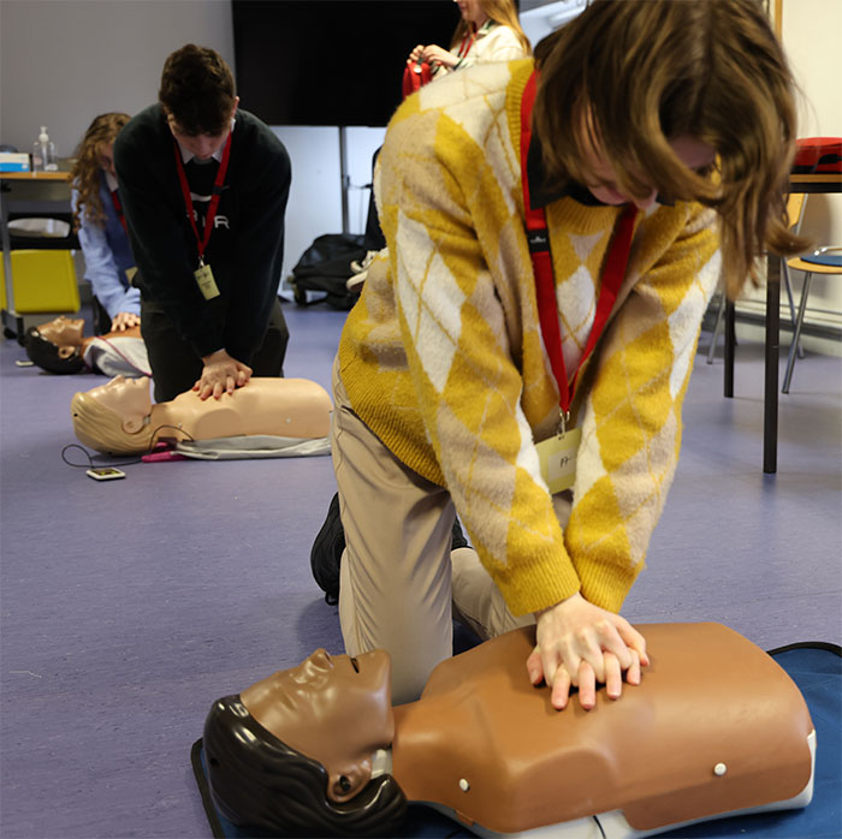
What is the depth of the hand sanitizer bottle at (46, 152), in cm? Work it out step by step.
Endpoints: (43, 126), (45, 172)
Real size ~ 28.9 cm
Size in pixels = sqrt((45 - 43)**2 + (172 - 126)**2) = 46 px
Focal length ~ 990 px
Depth = focal length * real size / size in pixels = 990 * 28.9 / 46 = 622.0 cm
